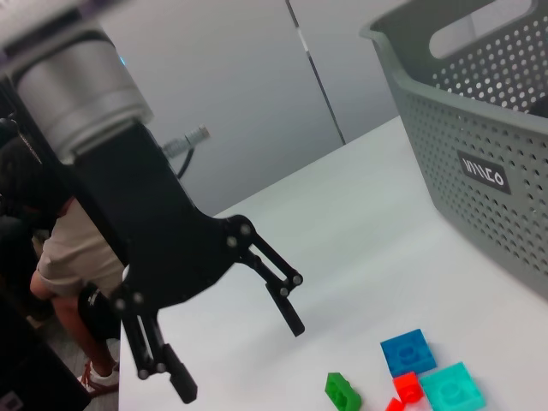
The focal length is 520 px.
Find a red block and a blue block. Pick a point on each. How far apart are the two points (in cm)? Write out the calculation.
Red block: pixel (408, 387), depth ~ 34.6 cm
Blue block: pixel (408, 354), depth ~ 37.3 cm
Gap in the image plane ~ 1.5 cm
Depth gap = 37.3 - 34.6 = 2.7 cm
Straight-line distance = sqrt(gap in the image plane**2 + depth gap**2) = sqrt(1.5**2 + 2.7**2) = 3.1 cm
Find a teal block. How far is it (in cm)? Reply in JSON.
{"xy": [449, 389], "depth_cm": 33.7}
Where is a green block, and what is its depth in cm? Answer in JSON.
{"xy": [337, 389], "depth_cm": 37.4}
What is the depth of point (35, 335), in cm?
66.2
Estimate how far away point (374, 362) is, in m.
0.39
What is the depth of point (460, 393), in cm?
33.1
